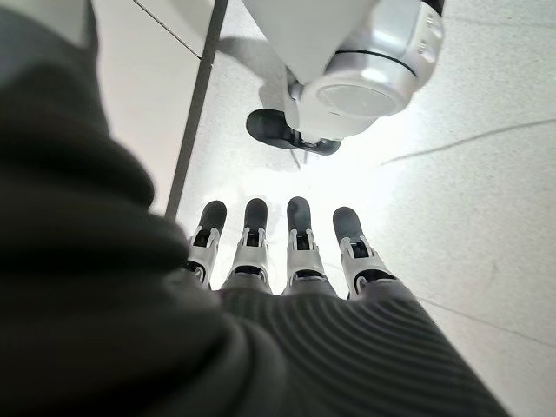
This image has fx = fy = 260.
Question: The point at (155, 115) from the point at (103, 62), distance?
Options: 18 cm | 10 cm | 32 cm | 6 cm
Answer: 10 cm

Question: For the log: distance between the point at (285, 189) and the point at (464, 76)?
Options: 58 cm | 32 cm | 192 cm | 106 cm
Answer: 32 cm

Question: How far is it from the point at (210, 120) over to the point at (191, 222)?
Options: 13 cm | 20 cm | 8 cm | 31 cm
Answer: 20 cm

Question: Along the viewing direction, how far away is the point at (285, 189)?
Options: 78 cm | 47 cm | 130 cm
Answer: 47 cm

Question: depth of the point at (210, 120)
Options: 33 cm | 48 cm | 68 cm
Answer: 48 cm

Question: Along the viewing direction, how far away is the point at (103, 62)?
Options: 36 cm | 18 cm | 25 cm
Answer: 25 cm

Question: Find the distance between the point at (464, 76) and the camera.
Options: 39 cm | 18 cm | 83 cm | 177 cm
Answer: 39 cm

Question: Which is closer: the point at (155, 115), the point at (191, 222)?
Options: the point at (155, 115) | the point at (191, 222)
Answer: the point at (155, 115)

